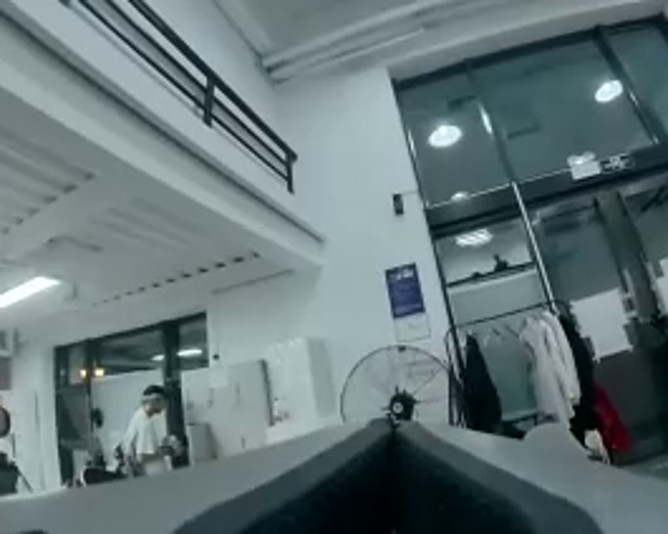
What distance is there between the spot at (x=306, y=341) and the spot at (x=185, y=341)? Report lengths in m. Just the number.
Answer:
2.20
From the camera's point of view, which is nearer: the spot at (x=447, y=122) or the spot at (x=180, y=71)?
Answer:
spot at (x=180, y=71)
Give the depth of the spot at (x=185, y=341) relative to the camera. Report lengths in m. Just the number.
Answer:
4.90
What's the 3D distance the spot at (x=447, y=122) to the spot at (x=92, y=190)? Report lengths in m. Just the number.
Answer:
3.79
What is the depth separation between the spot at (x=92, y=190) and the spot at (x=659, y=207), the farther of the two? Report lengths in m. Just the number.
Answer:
0.75
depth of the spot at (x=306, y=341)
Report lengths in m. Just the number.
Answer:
3.52
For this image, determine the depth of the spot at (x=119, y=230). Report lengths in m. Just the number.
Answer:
3.15
